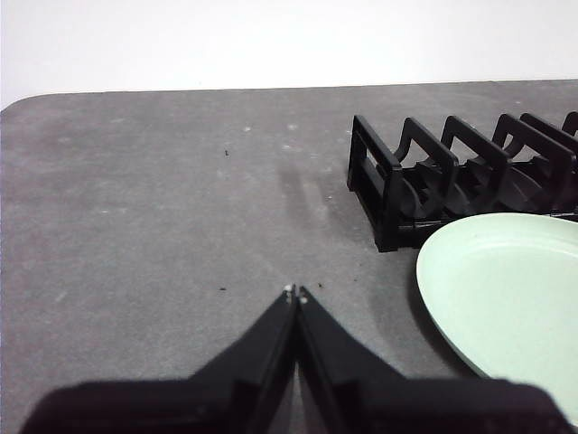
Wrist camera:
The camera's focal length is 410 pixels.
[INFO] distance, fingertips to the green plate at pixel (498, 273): 0.24 m
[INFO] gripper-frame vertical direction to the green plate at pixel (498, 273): down
